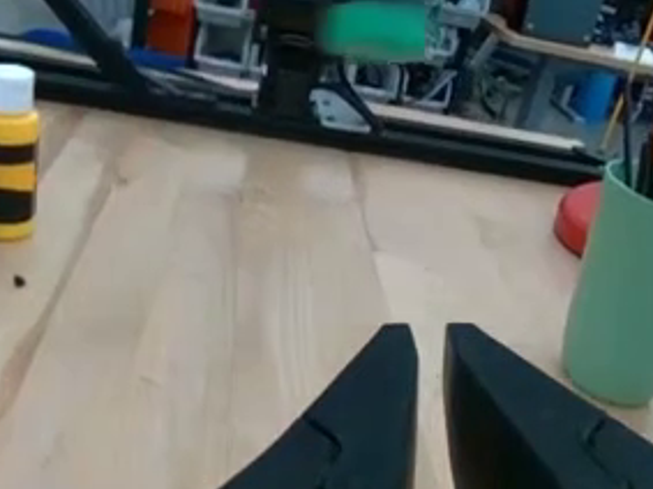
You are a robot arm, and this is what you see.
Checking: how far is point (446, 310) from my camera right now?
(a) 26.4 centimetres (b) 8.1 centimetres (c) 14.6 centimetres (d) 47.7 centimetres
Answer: (d)
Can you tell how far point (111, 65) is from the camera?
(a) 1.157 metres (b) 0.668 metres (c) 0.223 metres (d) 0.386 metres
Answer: (b)
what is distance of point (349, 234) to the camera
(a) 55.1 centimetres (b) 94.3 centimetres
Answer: (a)
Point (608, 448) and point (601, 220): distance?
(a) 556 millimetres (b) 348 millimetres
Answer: (b)
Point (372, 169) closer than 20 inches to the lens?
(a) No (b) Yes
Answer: (a)
